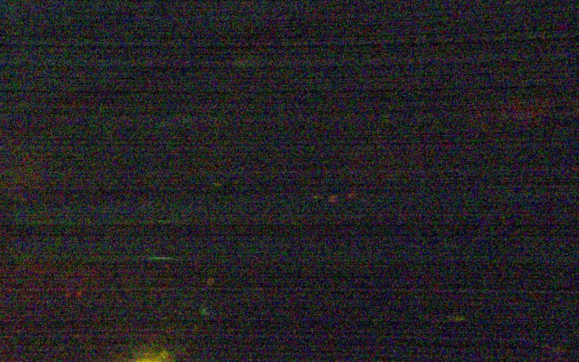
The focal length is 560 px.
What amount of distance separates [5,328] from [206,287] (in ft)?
6.42

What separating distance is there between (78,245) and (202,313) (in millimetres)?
815

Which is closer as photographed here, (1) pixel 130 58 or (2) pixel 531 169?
(2) pixel 531 169

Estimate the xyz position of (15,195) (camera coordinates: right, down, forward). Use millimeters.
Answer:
(-1789, 78, 3463)

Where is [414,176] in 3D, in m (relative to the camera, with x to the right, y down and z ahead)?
(0.50, -0.02, 2.45)

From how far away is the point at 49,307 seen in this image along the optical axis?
3262mm

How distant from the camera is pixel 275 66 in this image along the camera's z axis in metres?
2.58

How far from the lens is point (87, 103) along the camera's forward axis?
2968 millimetres

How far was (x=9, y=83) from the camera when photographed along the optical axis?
3.17 meters

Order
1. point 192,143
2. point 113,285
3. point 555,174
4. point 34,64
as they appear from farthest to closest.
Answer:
point 113,285 > point 34,64 > point 192,143 > point 555,174

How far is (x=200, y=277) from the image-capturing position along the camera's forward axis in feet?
8.84

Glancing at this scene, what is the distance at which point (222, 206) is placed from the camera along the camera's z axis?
270cm

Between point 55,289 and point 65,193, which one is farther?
point 55,289

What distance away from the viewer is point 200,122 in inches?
109

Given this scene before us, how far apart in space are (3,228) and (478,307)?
9.29 ft

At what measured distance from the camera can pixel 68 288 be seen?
3.34 m

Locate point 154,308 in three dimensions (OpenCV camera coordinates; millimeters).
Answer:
(-822, 748, 3338)

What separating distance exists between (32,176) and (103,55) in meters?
0.98

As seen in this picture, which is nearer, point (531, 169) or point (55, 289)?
point (531, 169)

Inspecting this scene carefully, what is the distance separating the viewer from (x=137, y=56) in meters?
2.83

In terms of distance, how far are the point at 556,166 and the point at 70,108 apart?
233 centimetres

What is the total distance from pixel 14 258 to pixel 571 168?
336 cm

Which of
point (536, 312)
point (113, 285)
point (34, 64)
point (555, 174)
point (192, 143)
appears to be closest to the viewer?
point (555, 174)
